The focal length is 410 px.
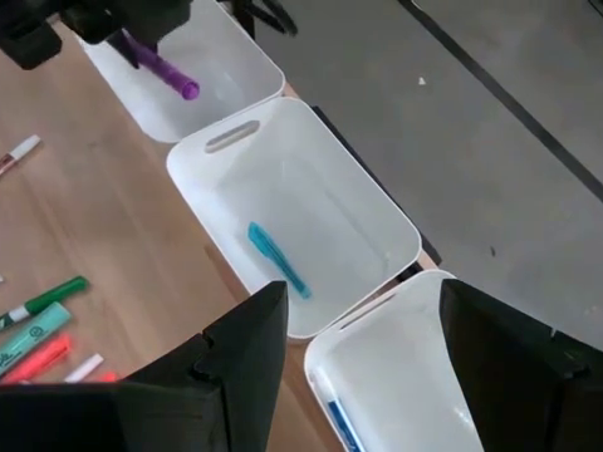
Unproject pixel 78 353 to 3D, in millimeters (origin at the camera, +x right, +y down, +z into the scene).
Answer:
(-183, 105, 345)

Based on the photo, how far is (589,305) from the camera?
132.1 cm

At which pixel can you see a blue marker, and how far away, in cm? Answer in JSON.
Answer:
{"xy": [274, 256], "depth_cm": 38.5}

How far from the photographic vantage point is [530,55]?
73.34 inches

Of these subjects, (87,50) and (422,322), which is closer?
(422,322)

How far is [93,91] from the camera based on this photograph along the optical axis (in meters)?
0.47

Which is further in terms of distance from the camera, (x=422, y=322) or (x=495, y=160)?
(x=495, y=160)

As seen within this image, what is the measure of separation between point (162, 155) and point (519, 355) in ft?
1.39

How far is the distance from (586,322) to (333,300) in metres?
1.33

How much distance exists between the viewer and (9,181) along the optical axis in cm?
41.1

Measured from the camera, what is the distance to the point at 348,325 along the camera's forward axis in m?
0.32

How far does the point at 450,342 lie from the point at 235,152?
1.092 feet

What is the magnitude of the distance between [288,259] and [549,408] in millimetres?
334

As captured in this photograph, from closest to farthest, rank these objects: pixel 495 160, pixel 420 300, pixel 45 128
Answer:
pixel 420 300 < pixel 45 128 < pixel 495 160

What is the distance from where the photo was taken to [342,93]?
1.65 meters

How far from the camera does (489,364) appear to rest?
0.08 metres

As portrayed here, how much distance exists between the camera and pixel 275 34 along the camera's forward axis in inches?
69.64

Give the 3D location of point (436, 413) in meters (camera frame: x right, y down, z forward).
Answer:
(0.114, 0.159, 0.334)
